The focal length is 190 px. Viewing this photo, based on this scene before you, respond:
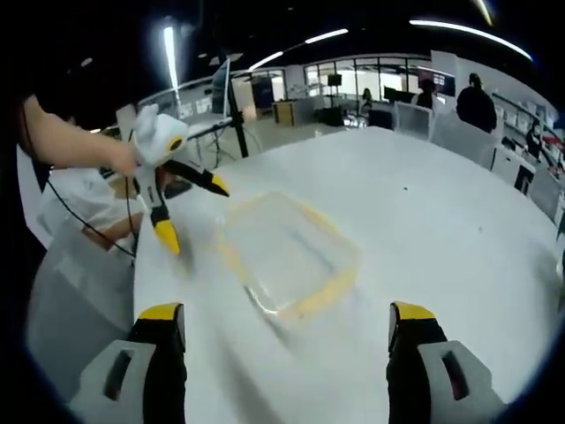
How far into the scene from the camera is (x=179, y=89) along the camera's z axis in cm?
381.0

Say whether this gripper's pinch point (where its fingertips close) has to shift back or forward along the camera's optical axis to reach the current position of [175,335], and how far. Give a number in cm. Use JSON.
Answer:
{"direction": "back", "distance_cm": 6.3}

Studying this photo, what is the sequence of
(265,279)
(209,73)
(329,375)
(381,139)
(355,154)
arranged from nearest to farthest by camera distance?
(329,375) < (265,279) < (355,154) < (381,139) < (209,73)

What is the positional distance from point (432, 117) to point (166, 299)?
2.374 meters

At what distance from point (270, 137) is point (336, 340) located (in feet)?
13.236

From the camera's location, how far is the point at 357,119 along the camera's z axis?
405.8 cm

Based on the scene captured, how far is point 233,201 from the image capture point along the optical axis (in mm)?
419

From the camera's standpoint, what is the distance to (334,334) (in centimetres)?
17.2

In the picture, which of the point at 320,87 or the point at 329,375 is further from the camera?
the point at 320,87

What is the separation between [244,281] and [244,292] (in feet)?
0.062

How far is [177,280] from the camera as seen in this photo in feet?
0.831

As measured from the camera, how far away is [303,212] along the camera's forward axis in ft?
1.160

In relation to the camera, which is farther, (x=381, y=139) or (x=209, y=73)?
(x=209, y=73)

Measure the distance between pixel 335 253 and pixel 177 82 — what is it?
20.021 feet

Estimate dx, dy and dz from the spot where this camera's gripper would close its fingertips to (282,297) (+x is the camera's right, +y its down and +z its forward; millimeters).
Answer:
(-15, 44, 92)

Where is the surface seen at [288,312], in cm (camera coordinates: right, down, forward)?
(0.3, 11.2, 20.2)

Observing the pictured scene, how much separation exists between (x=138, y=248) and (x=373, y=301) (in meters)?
0.464

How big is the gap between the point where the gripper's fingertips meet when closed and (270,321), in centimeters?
9.9

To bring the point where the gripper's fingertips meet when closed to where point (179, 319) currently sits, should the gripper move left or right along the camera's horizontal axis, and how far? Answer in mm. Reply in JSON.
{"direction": "left", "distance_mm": 70}

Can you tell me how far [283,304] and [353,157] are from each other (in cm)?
50.6

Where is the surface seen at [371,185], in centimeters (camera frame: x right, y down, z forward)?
(20.1, -7.5, 40.3)

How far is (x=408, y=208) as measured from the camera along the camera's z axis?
0.323m

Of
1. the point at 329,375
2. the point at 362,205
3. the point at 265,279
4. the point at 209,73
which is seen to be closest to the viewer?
the point at 329,375

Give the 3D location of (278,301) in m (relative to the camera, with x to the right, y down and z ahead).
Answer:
(-0.009, 0.104, 0.216)

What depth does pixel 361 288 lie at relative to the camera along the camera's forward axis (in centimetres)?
21.2

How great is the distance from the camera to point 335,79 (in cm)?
361.9

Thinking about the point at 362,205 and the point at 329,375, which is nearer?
the point at 329,375
